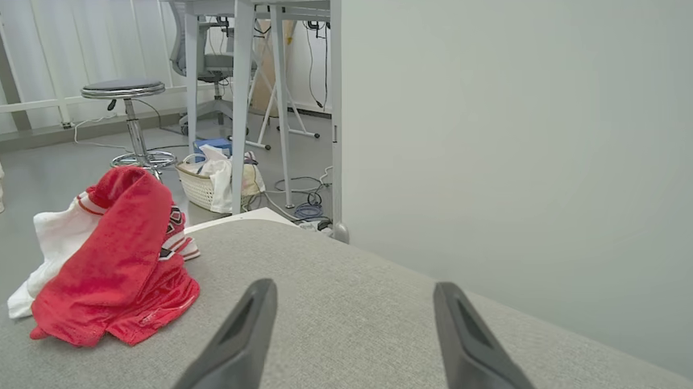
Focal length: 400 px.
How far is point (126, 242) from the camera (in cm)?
36.3
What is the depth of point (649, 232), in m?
0.49
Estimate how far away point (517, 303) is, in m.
0.66
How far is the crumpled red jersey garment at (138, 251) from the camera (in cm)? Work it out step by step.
Actual span ≈ 16.0 cm
Opposite edges: (93, 346), (168, 189)
Apparent span = √((168 − 93)² + (346 − 189)²) = 174 px
Distance = focal length × actual span / apparent span = 400 × 16.0 / 174 = 36.8 cm
